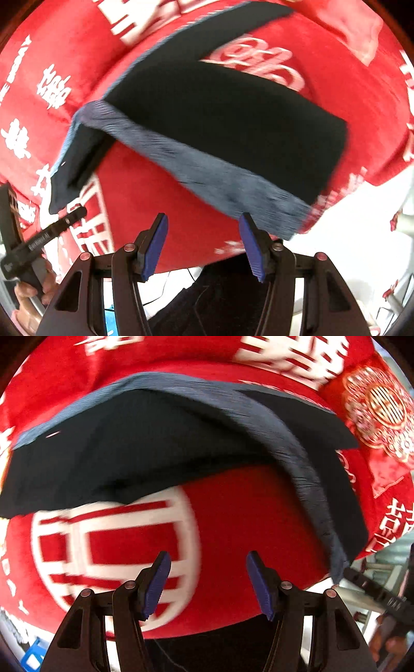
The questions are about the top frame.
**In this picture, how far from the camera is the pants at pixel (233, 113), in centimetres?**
15.9

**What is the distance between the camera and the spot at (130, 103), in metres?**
0.191

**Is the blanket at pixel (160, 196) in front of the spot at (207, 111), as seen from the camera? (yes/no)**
no

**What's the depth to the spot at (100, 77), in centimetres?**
32.0

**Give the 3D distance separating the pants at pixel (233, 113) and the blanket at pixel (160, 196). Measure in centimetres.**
13.6

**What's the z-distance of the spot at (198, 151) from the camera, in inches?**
6.8

